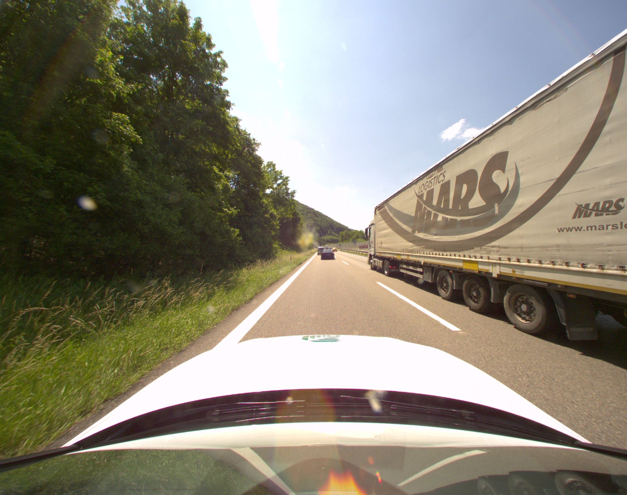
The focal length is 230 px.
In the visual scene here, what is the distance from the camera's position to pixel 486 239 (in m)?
4.92

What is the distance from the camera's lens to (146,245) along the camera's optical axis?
8115mm

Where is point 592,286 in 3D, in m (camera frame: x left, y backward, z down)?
(-3.57, -3.04, 0.52)

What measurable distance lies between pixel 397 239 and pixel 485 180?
18.7 feet

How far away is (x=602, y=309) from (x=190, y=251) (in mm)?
10408

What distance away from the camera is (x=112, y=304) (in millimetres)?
5151

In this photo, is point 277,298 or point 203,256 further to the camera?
point 203,256

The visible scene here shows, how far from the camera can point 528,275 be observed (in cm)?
403

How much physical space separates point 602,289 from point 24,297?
9.25 m

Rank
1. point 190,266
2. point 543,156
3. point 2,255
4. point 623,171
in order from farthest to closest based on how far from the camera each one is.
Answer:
point 190,266, point 2,255, point 543,156, point 623,171

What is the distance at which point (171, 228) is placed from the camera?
25.2ft

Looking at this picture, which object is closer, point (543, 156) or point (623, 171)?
point (623, 171)

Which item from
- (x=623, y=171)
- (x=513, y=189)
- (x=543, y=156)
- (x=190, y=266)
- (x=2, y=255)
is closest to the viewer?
(x=623, y=171)

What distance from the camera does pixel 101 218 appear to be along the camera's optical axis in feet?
21.9

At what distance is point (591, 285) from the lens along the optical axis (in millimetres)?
3067

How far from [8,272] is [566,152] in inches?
425

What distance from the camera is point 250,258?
17.8 m

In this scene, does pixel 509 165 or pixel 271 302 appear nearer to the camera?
pixel 509 165

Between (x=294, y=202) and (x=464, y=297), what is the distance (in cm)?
6372

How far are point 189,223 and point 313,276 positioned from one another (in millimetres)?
6616

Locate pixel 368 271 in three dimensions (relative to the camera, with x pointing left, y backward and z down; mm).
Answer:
(-3251, -15076, 1619)

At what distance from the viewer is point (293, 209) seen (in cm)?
6852

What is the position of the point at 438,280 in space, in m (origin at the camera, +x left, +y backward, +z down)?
(-3.66, -7.10, 1.02)
